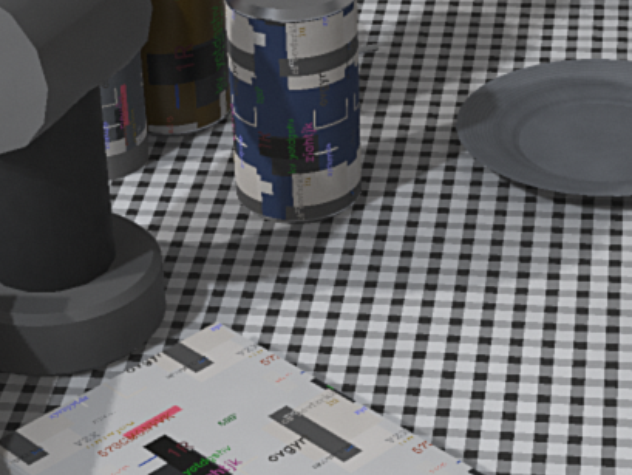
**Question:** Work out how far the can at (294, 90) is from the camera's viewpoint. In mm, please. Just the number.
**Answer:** 1054

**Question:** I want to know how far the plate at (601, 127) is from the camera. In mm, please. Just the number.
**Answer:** 1168

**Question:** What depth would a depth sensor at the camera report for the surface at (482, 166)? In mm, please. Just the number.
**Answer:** 1144

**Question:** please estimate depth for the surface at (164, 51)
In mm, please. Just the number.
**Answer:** 1152

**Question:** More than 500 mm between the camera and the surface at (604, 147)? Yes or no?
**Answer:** Yes

